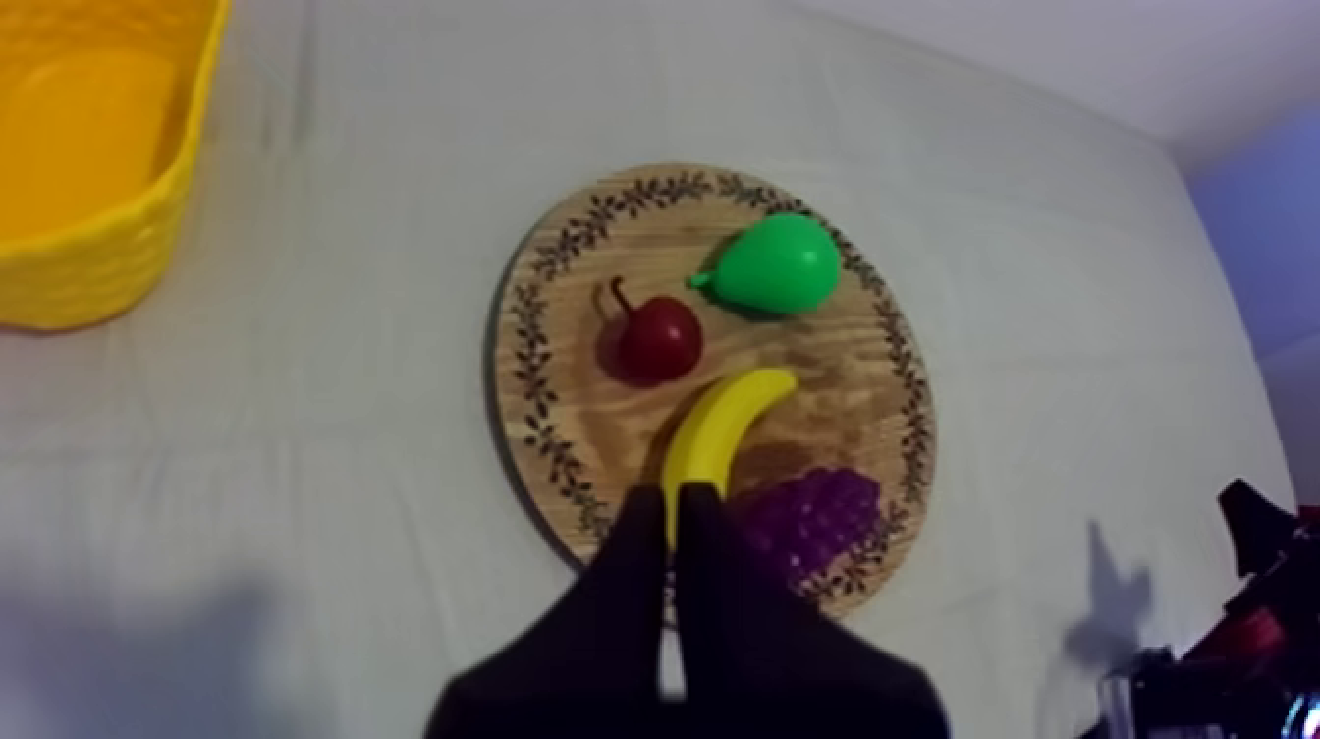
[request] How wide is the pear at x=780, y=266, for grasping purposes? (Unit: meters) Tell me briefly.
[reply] I'd say 0.080 m.
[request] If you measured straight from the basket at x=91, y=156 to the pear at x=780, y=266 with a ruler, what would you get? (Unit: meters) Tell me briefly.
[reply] About 0.451 m, straight-line.
